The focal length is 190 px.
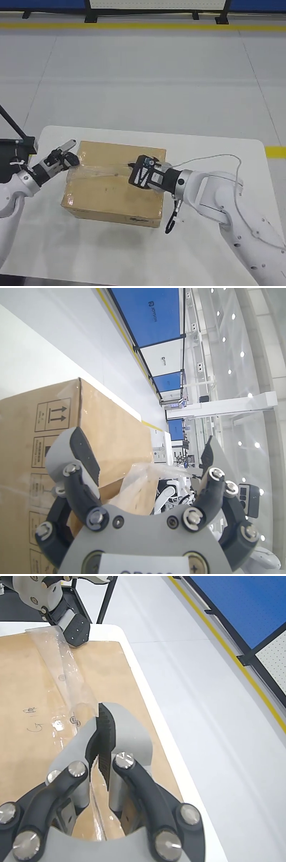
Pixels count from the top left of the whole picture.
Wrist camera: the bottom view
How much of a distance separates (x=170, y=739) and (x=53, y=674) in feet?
1.13

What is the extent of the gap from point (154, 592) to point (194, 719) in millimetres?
1475

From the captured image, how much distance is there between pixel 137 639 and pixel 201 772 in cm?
108.7

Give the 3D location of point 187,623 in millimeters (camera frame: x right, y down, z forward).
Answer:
(448, -966, 1988)

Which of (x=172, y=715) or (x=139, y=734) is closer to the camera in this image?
(x=139, y=734)

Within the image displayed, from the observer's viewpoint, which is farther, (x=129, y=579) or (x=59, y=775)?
(x=129, y=579)

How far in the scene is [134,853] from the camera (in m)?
0.06

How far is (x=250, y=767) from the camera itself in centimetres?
150.9

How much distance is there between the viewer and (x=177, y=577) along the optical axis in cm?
231.2

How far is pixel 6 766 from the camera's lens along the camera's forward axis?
18.3cm

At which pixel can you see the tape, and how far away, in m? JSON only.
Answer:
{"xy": [59, 661], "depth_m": 0.257}

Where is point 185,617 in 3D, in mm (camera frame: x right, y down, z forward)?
(446, -1065, 2035)

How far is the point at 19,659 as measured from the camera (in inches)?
9.17

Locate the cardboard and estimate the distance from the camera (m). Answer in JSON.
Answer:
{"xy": [18, 744], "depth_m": 0.195}

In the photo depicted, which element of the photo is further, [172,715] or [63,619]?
[172,715]

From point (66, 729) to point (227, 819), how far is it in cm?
130.8

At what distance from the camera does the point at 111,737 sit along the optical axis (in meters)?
0.09

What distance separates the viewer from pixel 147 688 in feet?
1.84

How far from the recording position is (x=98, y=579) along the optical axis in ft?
0.63
